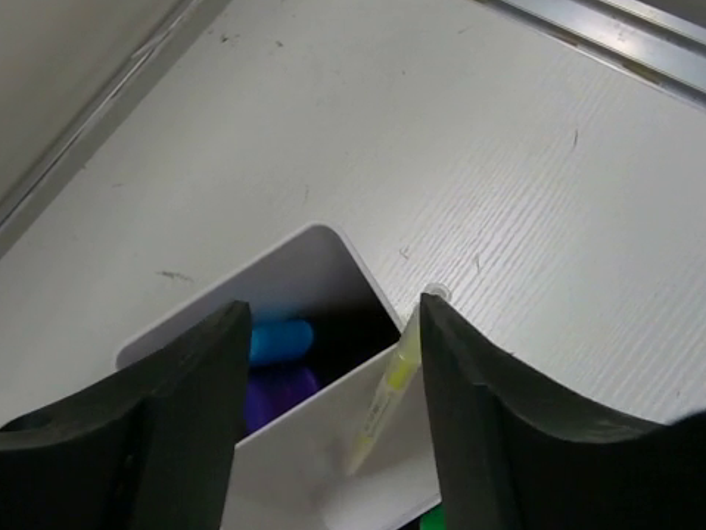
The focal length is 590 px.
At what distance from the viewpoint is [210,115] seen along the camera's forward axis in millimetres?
398

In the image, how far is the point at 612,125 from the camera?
1.073ft

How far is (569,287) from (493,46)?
0.527ft

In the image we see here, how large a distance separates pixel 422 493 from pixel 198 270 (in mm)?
185

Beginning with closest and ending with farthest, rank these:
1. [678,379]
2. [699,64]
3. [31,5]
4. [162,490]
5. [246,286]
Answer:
[162,490] < [246,286] < [678,379] < [699,64] < [31,5]

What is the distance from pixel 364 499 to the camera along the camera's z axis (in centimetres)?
30.2

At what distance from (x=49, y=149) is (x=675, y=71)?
0.43m

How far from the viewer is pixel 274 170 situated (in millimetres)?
372

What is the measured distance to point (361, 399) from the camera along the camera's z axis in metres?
0.23

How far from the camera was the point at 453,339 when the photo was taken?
0.368ft

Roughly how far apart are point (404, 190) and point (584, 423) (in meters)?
0.28

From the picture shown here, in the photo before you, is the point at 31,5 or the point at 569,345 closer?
the point at 569,345

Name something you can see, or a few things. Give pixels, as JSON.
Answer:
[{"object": "pale white compartmented box", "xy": [302, 474]}, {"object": "thin yellow pen", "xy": [386, 401]}]

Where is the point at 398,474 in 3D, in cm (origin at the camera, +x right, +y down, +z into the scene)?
(2.3, 10.7, 30.1)

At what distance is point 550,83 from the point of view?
344 mm

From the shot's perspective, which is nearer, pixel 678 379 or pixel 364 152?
pixel 678 379

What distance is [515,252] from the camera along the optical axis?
320 millimetres

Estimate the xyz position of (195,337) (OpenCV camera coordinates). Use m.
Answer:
(-0.031, 0.014, 0.116)
